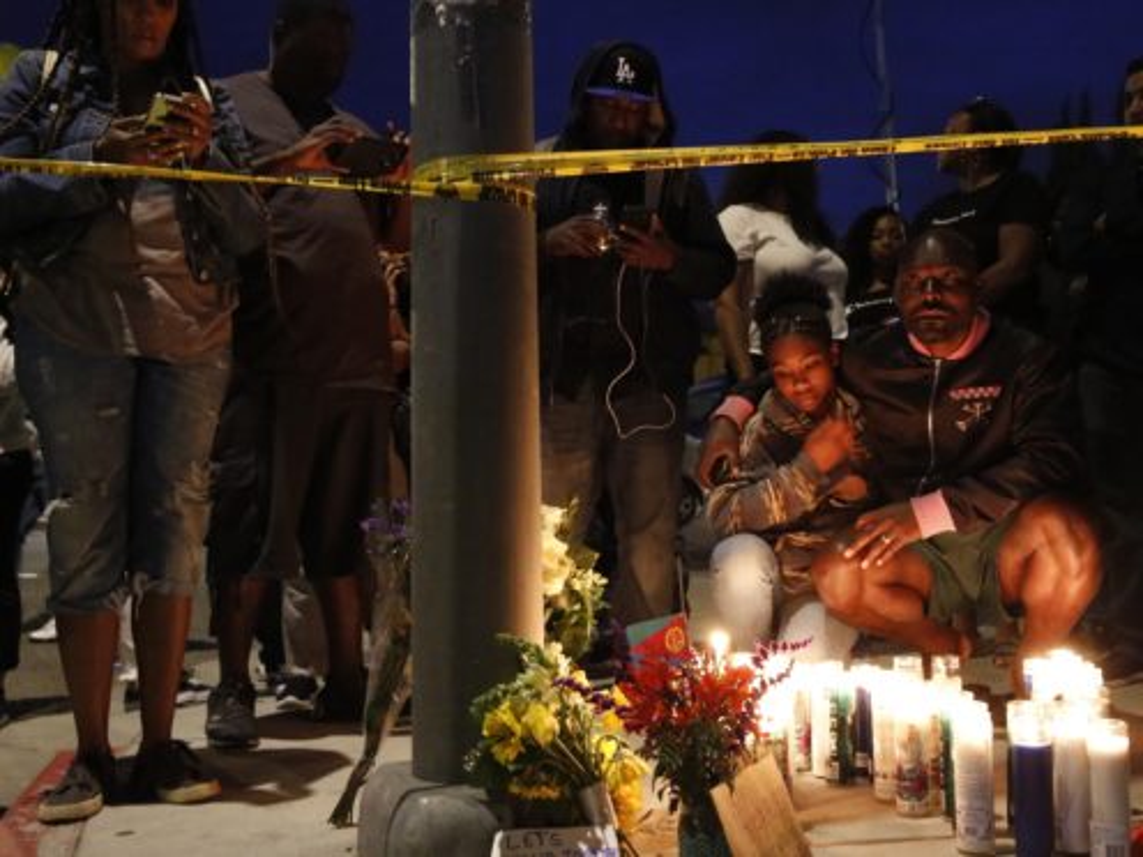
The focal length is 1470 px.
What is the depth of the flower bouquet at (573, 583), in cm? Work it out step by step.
Opposite edges: (570, 507), (580, 661)
Real size ~ 36.3 cm
Size in pixels = sqrt((580 - 570)**2 + (661 - 507)**2) = 154 px
Depth = focal length * real size / size in pixels = 1470 * 36.3 / 154 = 346.5 cm
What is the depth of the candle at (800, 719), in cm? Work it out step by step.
Opposite edges: (799, 665), (799, 771)
Real size ~ 29.6 cm
Size in pixels = 771 - 665 = 106 px
Depth = focal length * real size / size in pixels = 1470 * 29.6 / 106 = 410.5 cm
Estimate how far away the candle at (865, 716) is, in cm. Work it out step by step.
Opposite edges: (863, 669), (863, 777)
Real size ~ 29.5 cm
Size in pixels = 777 - 669 = 108 px
Depth = focal length * real size / size in pixels = 1470 * 29.5 / 108 = 401.5 cm
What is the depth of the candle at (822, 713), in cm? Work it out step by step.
Opposite edges: (828, 662), (814, 776)
Real size ~ 31.4 cm
Size in pixels = sqrt((828 - 814)**2 + (776 - 662)**2) = 115 px
Depth = focal length * real size / size in pixels = 1470 * 31.4 / 115 = 401.4 cm
